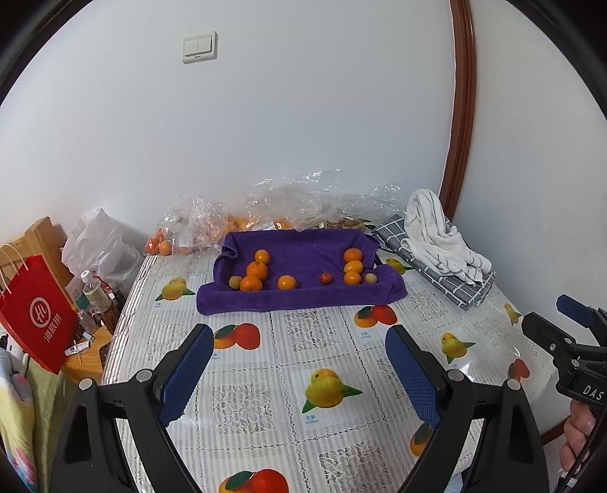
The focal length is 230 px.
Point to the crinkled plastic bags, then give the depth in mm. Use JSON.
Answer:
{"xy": [197, 224], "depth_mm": 512}

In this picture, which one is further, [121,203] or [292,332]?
[121,203]

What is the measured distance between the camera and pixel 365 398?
27.5cm

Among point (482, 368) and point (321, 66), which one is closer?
point (482, 368)

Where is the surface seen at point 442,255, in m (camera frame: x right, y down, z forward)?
(0.325, -0.018, 0.463)

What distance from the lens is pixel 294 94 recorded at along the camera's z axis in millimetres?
477

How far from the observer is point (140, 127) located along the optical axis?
43.1 cm

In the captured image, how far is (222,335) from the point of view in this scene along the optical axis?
1.166 feet

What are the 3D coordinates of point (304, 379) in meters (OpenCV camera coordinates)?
(0.006, 0.164, 0.302)

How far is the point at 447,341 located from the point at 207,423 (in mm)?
412

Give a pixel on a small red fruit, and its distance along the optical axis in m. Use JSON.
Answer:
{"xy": [326, 278], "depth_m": 0.452}

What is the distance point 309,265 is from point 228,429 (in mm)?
359

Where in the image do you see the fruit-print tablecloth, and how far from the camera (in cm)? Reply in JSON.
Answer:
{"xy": [334, 402], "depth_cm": 27.2}

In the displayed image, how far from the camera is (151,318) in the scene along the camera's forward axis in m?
0.36

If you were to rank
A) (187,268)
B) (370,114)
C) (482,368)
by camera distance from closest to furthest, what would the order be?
(482,368)
(187,268)
(370,114)

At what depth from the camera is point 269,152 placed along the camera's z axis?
0.56 m

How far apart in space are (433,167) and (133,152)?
0.94m

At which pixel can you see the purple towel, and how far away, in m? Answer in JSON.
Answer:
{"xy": [299, 265], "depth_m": 0.502}

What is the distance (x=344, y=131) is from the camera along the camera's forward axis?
55.7 cm

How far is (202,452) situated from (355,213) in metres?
0.57

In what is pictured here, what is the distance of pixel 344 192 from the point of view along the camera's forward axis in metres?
0.58
